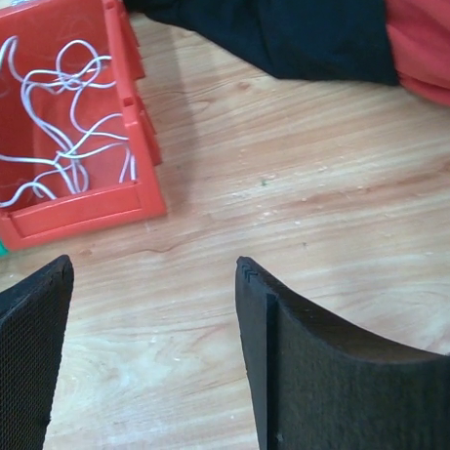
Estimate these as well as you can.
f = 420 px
Is the strip of image to the left of the red plastic bin at [82, 13] narrower than the strip to its right?
=> yes
Relative to the black garment at [304, 27], is steering to the left a move toward or away from it?
=> away from
Would the red plastic bin at [82, 13] mostly fit inside a crop of the image's right half?
=> no
